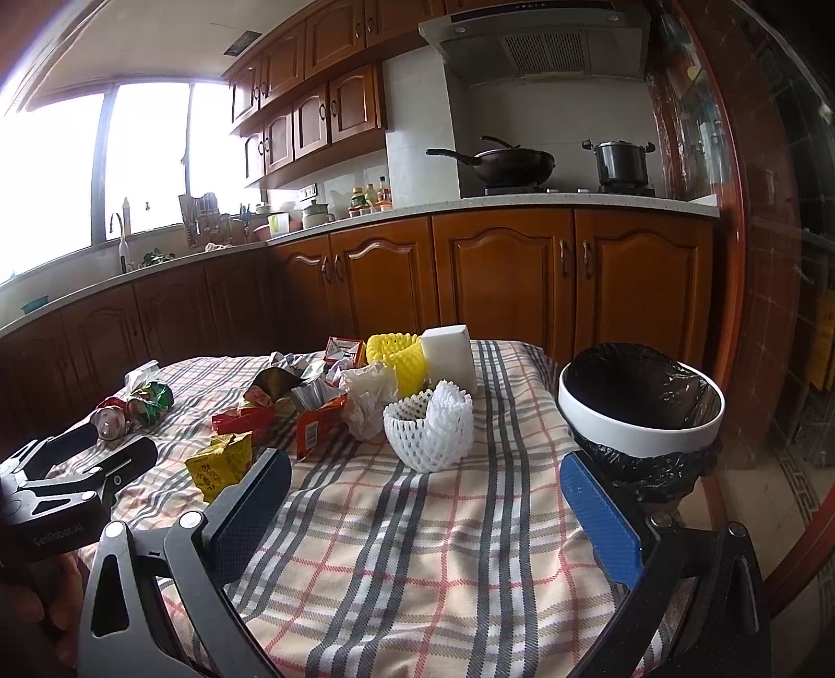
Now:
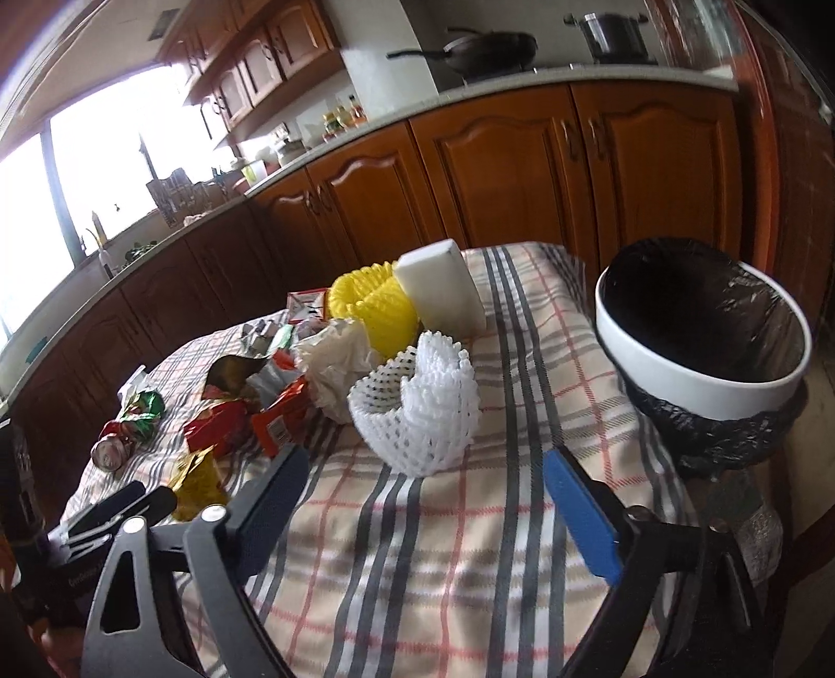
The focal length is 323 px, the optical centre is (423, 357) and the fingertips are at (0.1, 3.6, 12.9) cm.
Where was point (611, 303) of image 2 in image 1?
[571, 384]
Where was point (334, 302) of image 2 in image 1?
[371, 351]
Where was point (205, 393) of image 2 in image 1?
[247, 393]
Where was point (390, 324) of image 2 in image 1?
[408, 377]
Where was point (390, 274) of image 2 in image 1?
[412, 341]
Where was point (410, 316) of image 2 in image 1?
[422, 376]
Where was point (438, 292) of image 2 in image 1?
[448, 361]
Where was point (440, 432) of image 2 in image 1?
[448, 440]
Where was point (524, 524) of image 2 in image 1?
[500, 506]
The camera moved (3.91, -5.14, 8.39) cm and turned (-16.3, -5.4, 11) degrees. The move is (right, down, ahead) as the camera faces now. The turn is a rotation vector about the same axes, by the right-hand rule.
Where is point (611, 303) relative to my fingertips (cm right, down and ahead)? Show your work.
Same point in image 1: (571, 384)
Lens distortion: too large to triangulate
Depth by eye ≈ 20.7 cm
Right of the camera ≈ 13.9 cm
Down from the camera ≈ -4.0 cm
From the fingertips = (right, down, depth) − fingertips = (13.9, -4.0, 20.7) − (0.1, 3.6, 12.9) = (13.8, -7.6, 7.8) cm
Between the fingers? no
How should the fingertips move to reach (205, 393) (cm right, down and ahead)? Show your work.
Same point in image 1: (247, 393)
Lens distortion: too large to triangulate
Depth by eye ≈ 22.7 cm
Right of the camera ≈ -18.5 cm
Down from the camera ≈ 3.1 cm
From the fingertips = (right, down, depth) − fingertips = (-18.5, 3.1, 22.7) − (0.1, 3.6, 12.9) = (-18.6, -0.5, 9.8) cm
Between the fingers? no
